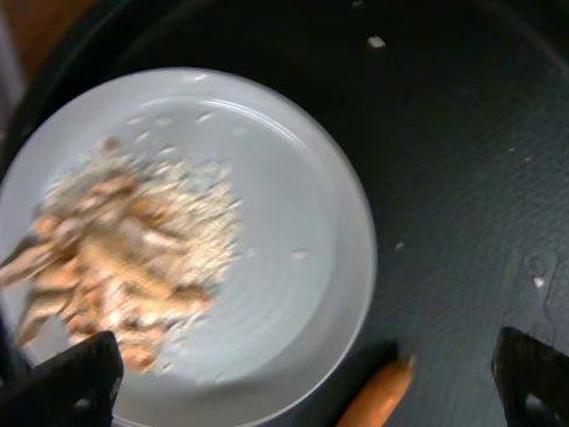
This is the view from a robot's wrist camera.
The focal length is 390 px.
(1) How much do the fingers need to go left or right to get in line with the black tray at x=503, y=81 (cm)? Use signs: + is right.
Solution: 10.4
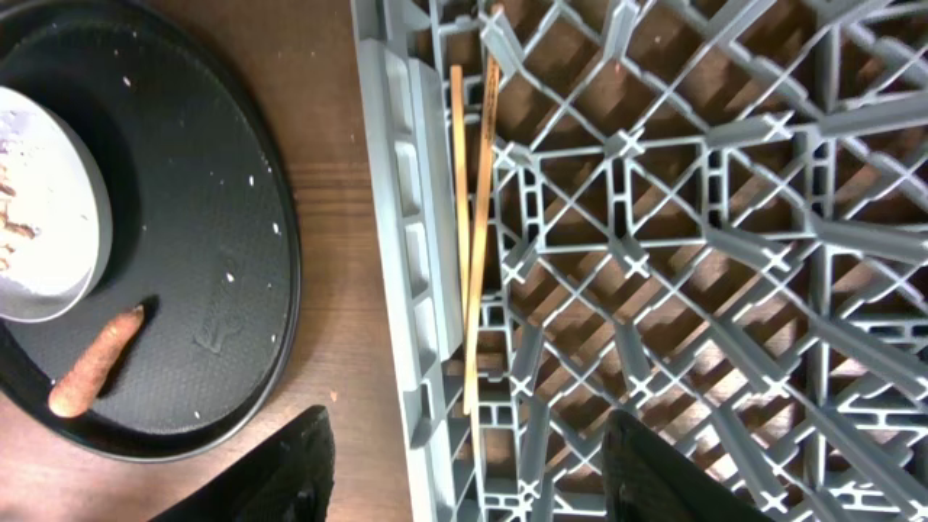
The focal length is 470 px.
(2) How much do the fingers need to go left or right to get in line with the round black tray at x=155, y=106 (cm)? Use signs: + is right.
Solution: -22.7
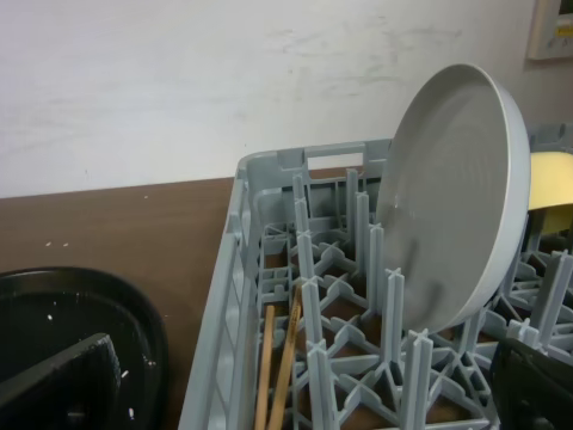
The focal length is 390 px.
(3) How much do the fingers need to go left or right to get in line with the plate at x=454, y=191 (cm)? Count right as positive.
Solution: 11.0
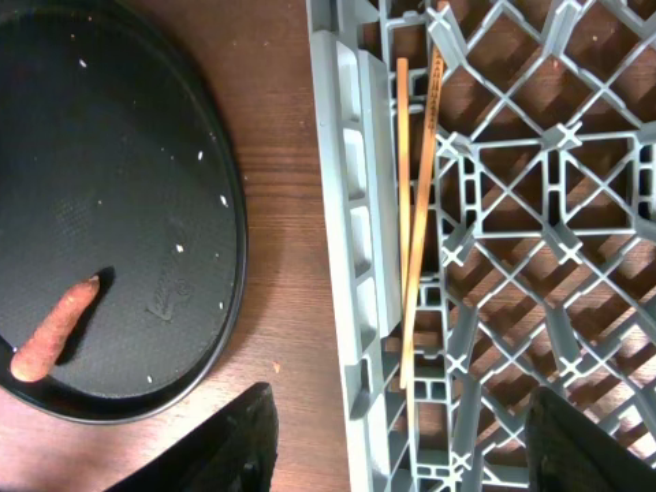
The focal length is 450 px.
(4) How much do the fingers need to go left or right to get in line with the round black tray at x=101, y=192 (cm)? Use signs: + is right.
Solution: -24.4
